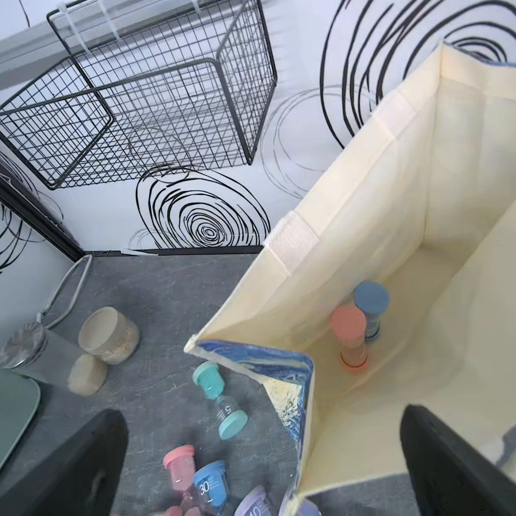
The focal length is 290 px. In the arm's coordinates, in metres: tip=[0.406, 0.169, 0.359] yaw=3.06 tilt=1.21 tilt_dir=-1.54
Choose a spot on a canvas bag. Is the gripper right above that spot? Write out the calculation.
Canvas bag: pixel (462, 205)
Where the gripper would land: (349, 502)
Gap right in the image ≈ 0.204 m
Gap up in the image ≈ 0.270 m
Image right, in the arm's axes = (cos(yaw), sin(yaw)) = (cos(3.06), sin(3.06)) = (-0.997, 0.082)
Image up, in the arm's axes = (-sin(yaw), cos(yaw)) = (-0.082, -0.997)
Move = gap right * image right + gap up * image up = 0.204 * (-0.997, 0.082) + 0.270 * (-0.082, -0.997) = (-0.226, -0.252) m
New position = tip + move = (0.406, 0.169) + (-0.226, -0.252) = (0.180, -0.083) m
Length of the move = sqrt((-0.226)^2 + (-0.252)^2) = 0.338 m
Lined up (within 0.02 m)? 0.338 >= 0.02, so no
